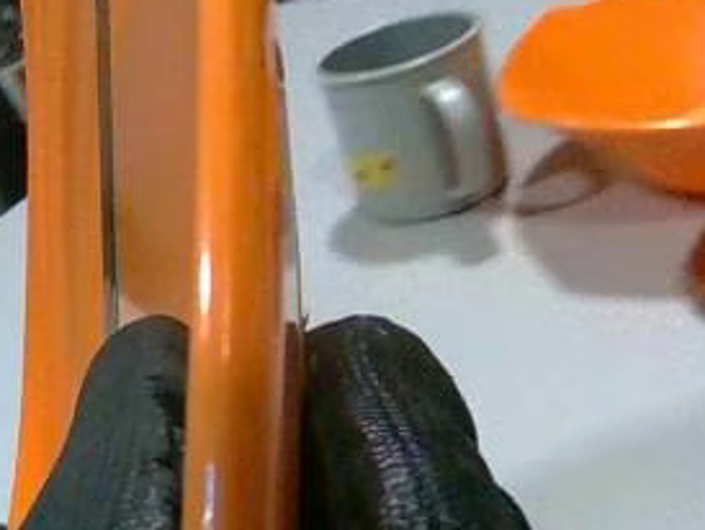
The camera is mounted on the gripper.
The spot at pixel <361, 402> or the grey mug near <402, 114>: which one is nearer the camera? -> the spot at pixel <361, 402>
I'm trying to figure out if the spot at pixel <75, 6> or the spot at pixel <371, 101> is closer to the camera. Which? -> the spot at pixel <75, 6>
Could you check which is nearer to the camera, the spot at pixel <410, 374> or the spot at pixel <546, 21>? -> the spot at pixel <410, 374>
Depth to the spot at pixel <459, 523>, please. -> approx. 2.6 inches
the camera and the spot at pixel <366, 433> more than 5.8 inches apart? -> no
